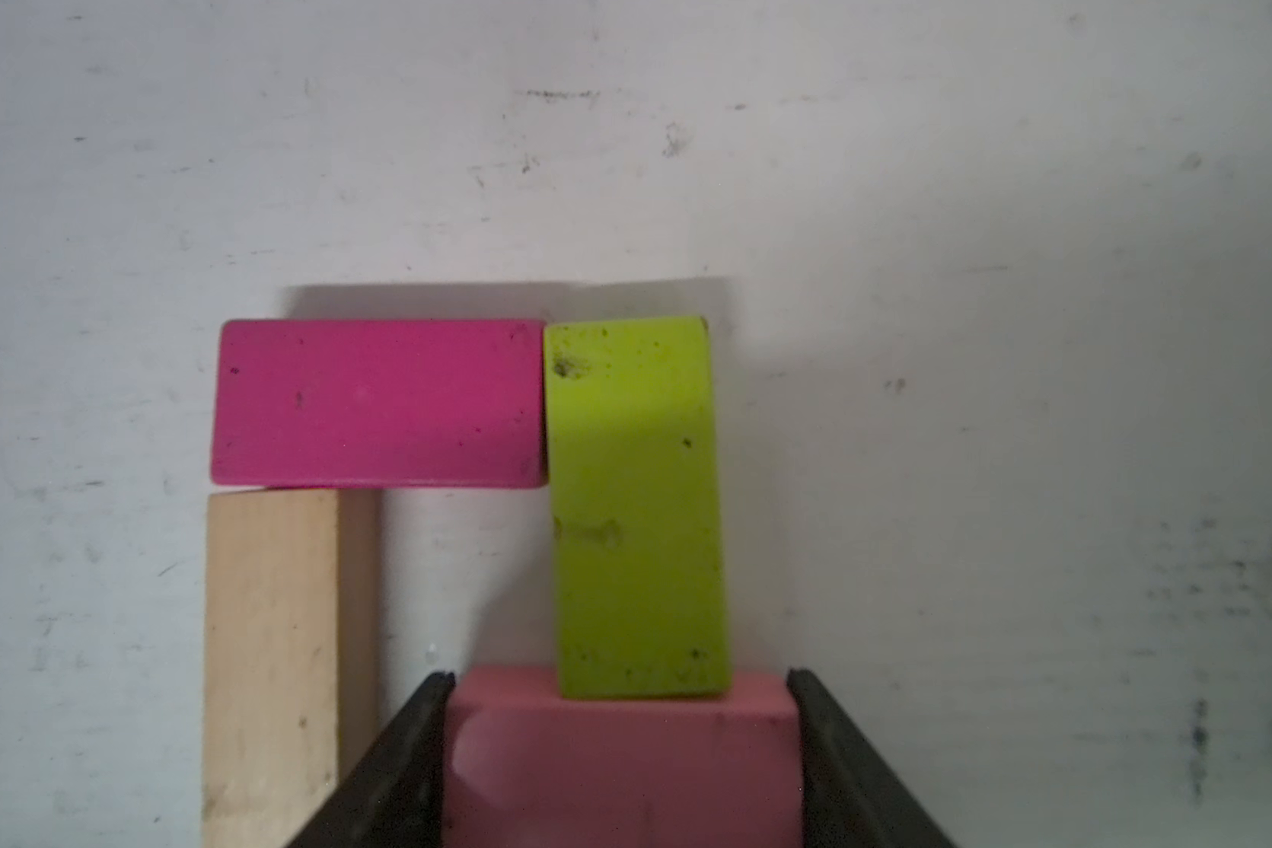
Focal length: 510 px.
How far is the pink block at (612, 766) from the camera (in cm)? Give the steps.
Physical size ≈ 5.8 cm
Opposite edges: (444, 766), (802, 766)
Size in pixels = 802 - 444 = 358 px
Distance = focal length * physical size / size in pixels = 510 * 5.8 / 358 = 8.3 cm
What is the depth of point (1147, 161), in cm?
10.5
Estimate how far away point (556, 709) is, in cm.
8.4
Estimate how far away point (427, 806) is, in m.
0.08
